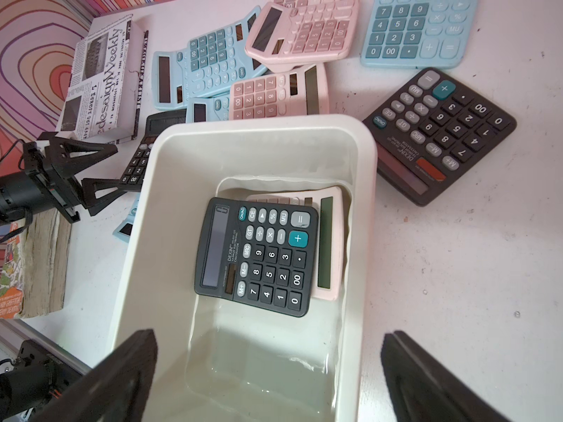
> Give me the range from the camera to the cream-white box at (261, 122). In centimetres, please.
21 cm
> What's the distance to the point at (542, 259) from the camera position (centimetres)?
24 cm
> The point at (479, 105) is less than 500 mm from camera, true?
yes
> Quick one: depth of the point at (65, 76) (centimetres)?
62 cm
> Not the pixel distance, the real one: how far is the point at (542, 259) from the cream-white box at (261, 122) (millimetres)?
301 mm
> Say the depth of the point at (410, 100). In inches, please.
12 in
